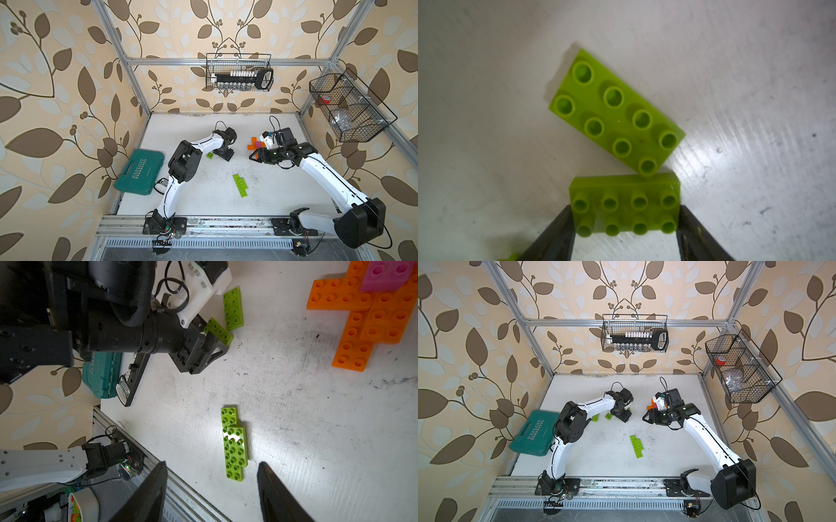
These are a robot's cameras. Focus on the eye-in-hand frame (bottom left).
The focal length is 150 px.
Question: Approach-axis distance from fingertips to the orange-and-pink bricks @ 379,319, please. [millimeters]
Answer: about 111 millimeters

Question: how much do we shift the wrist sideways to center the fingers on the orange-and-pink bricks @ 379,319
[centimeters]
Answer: right: 17.9 centimeters

